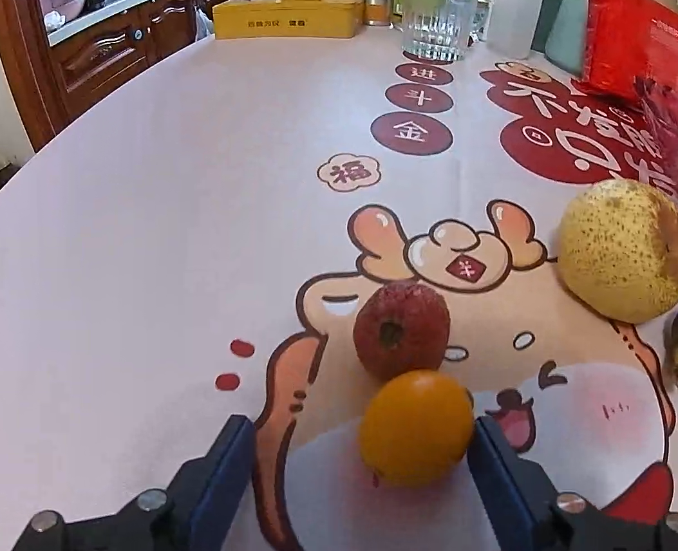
- In this picture, how far from the camera is the spot at (x=229, y=465)?
- The spot at (x=229, y=465) sits about 9.1 centimeters away.
- Give me the range from the camera to the spot at (x=42, y=133).
- I'd say 81.9 centimeters.
- Roughly how far is the spot at (x=393, y=208) from the spot at (x=495, y=416) in the actual scene?
- They're about 11.3 centimeters apart.
- Estimate how far from the lens the spot at (x=450, y=34) is.
- About 36.1 centimeters from the camera.
- Which is more close to camera, the spot at (x=413, y=371) or the spot at (x=393, y=208)?
- The nearer one is the spot at (x=413, y=371).
- From the camera, how far is the spot at (x=495, y=416)?
- Maybe 12.5 centimeters.
- does the camera sit more than 30 centimeters from the spot at (x=607, y=311)
- No.
